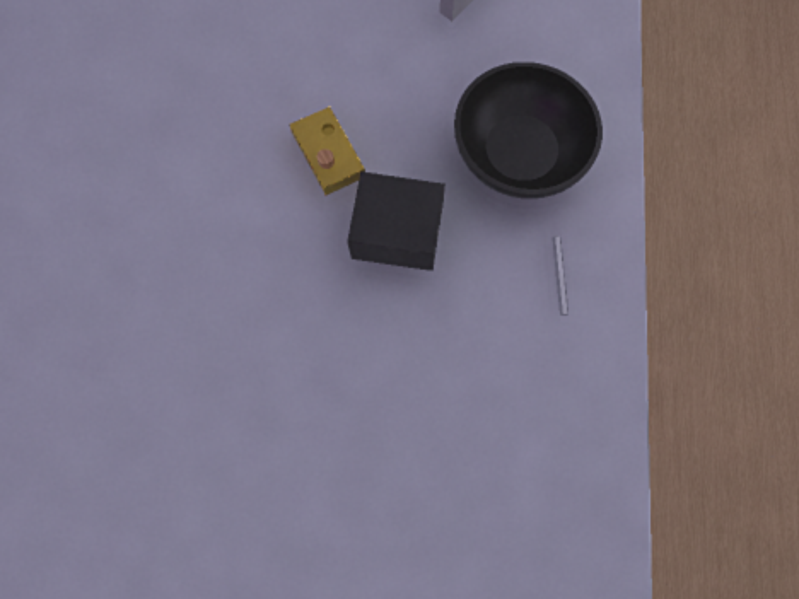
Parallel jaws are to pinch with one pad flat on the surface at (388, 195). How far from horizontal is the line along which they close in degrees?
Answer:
90
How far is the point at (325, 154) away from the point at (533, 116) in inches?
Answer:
6.8
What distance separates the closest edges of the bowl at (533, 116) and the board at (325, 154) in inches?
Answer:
2.9
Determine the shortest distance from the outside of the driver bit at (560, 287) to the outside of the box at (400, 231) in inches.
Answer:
3.4
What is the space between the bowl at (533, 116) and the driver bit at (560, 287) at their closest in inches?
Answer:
1.2
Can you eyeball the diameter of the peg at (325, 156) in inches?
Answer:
0.5
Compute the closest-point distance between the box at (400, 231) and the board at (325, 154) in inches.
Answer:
0.4
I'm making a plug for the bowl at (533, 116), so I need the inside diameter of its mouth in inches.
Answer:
4.1
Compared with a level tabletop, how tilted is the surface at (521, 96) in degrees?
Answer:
41
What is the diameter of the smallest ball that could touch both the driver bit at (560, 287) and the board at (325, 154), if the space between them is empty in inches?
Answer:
6.0
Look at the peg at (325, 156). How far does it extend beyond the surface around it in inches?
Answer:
0.3
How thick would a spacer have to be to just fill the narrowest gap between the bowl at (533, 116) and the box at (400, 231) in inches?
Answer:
1.0
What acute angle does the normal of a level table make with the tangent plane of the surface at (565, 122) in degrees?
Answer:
51
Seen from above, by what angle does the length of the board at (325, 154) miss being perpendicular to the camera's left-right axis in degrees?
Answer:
24
